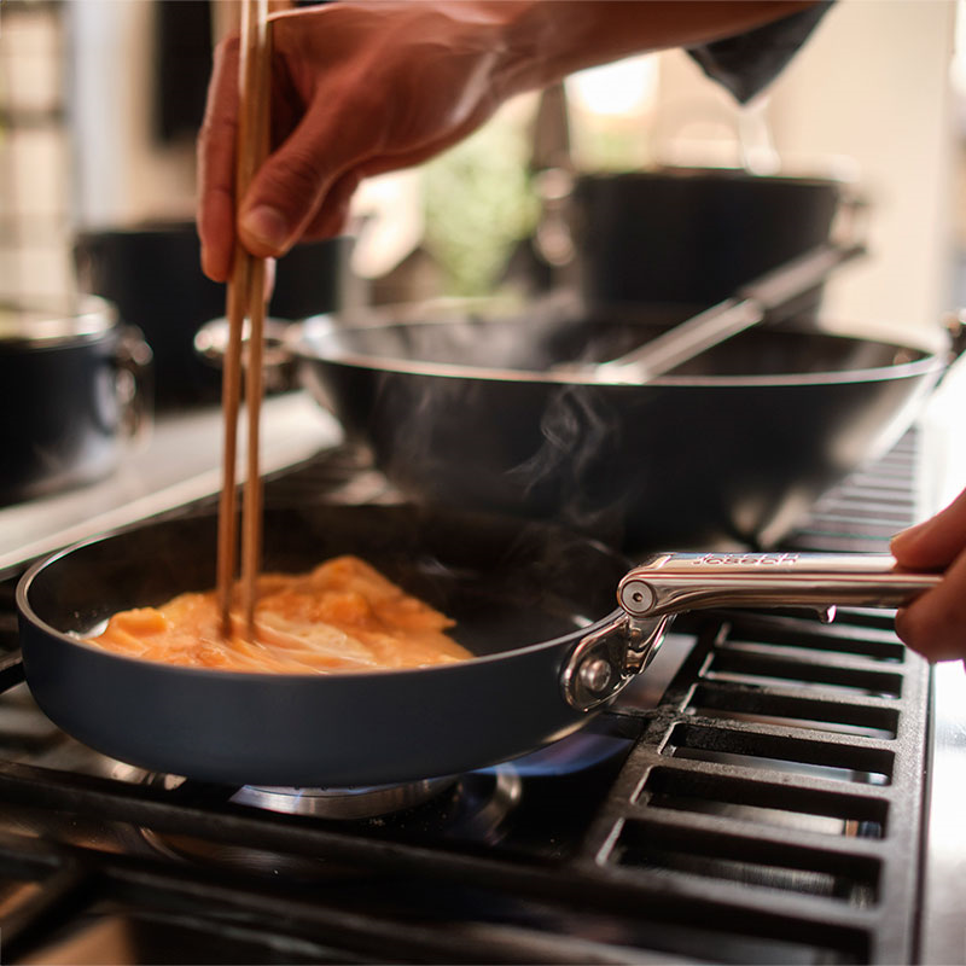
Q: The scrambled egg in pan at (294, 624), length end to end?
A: Around 15.1 centimetres, longest side.
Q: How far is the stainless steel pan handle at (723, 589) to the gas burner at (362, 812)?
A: roughly 15.9 centimetres
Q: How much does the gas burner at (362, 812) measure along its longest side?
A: I'd guess 14.1 centimetres.
